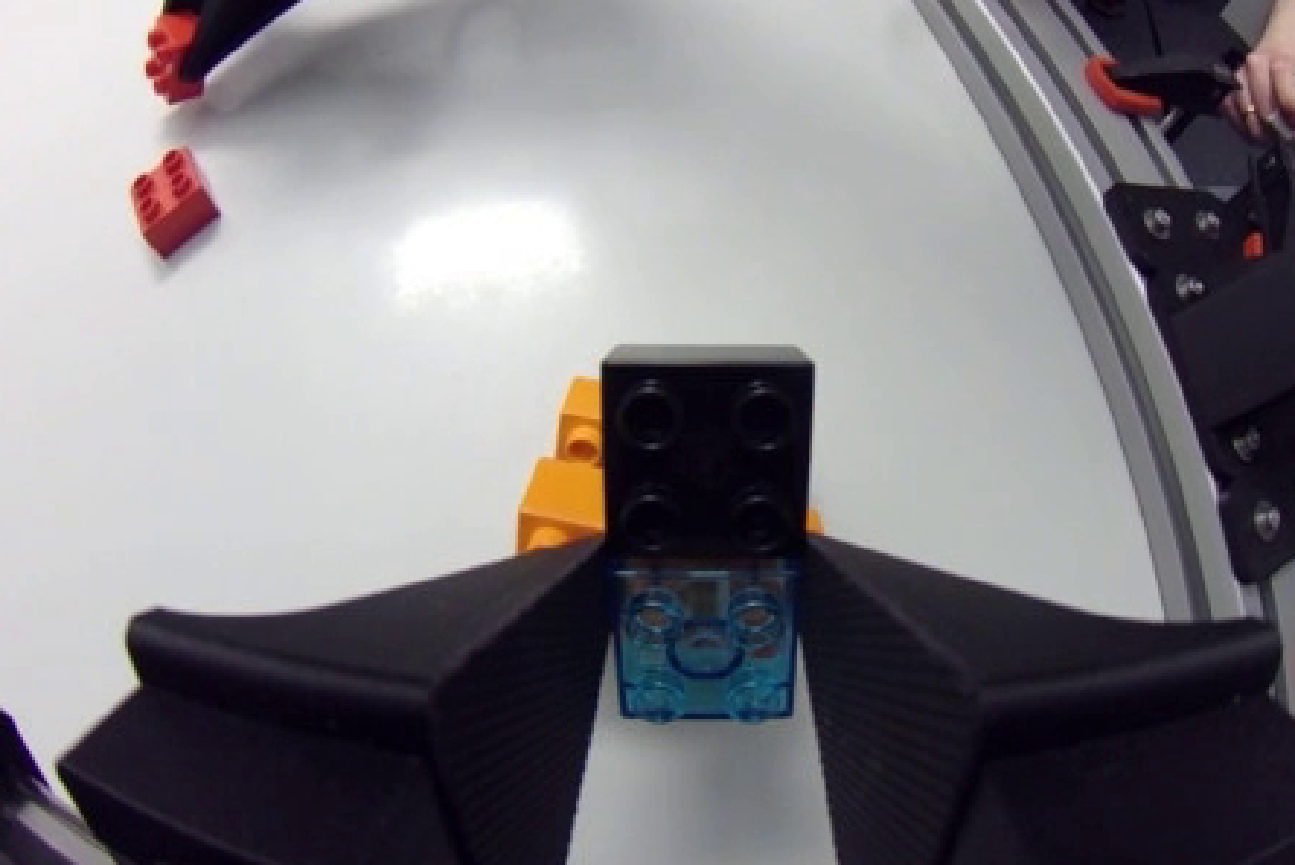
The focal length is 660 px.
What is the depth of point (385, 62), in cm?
24.2
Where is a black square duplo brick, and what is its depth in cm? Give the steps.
Position in the image: (708, 406)
Opposite edges: (708, 348), (708, 557)
Size in pixels = 557 − 348 = 209 px
True size ≈ 3.4 cm
Distance from the camera = focal length × true size ÷ size in pixels = 660 × 3.4 ÷ 209 = 10.7 cm
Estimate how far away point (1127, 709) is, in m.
0.034
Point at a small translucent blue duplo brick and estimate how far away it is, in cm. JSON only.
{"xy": [708, 613], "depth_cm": 10.2}
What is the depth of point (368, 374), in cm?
19.1
